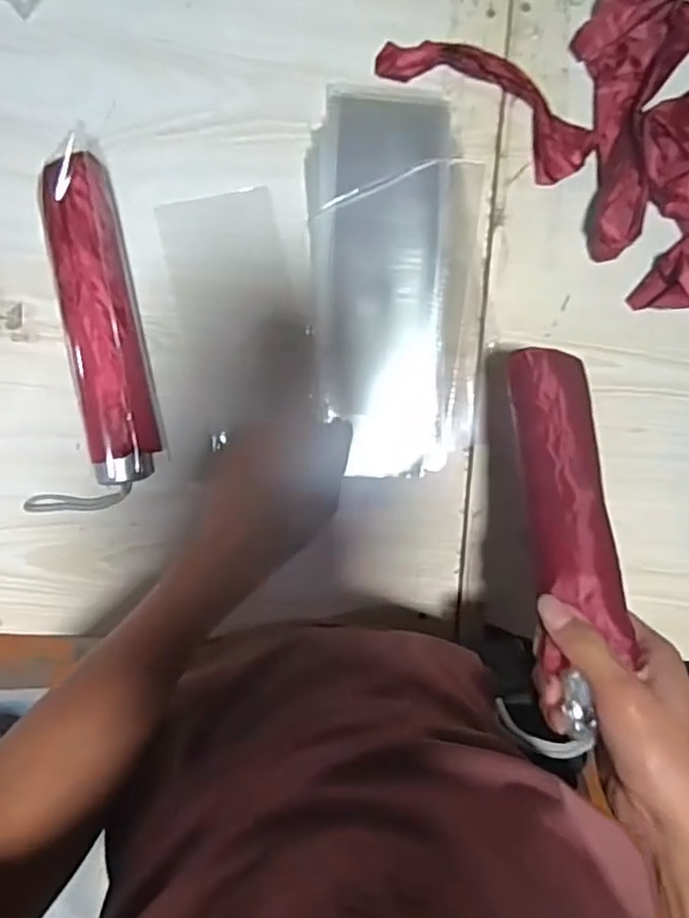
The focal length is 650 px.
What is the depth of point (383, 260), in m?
0.524
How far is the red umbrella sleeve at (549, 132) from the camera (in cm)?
52.2
